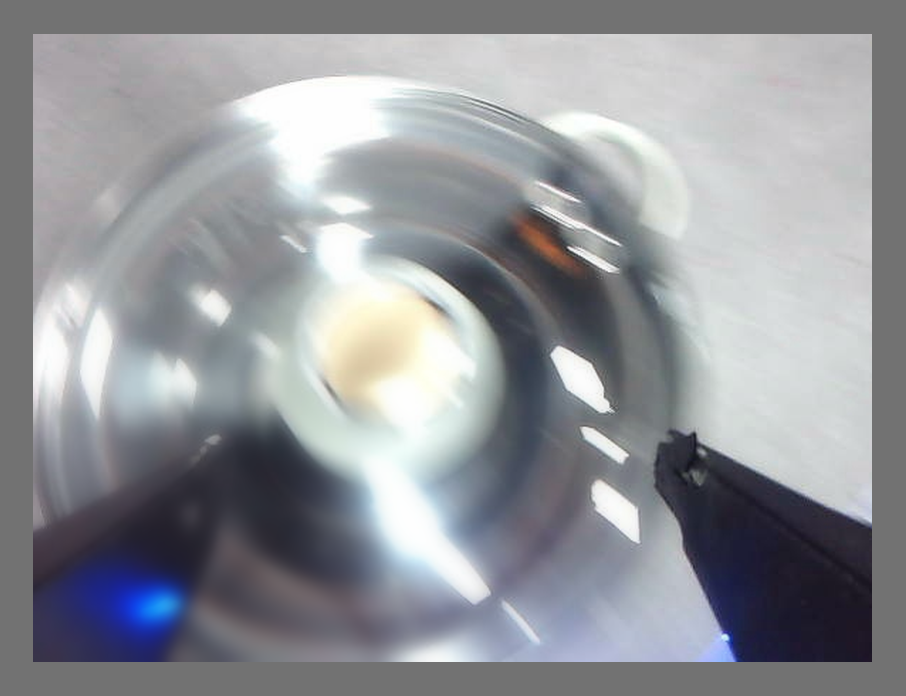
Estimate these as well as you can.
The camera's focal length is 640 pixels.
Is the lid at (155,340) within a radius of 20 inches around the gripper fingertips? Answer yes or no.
yes
